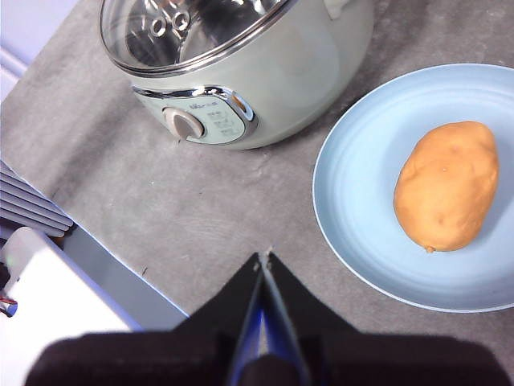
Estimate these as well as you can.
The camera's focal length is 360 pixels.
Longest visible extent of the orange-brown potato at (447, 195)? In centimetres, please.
9.3 cm.
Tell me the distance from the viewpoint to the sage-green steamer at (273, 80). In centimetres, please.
28.7 cm.
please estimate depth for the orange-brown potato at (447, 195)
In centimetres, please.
23.3 cm.
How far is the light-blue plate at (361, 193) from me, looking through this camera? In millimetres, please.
315 mm.
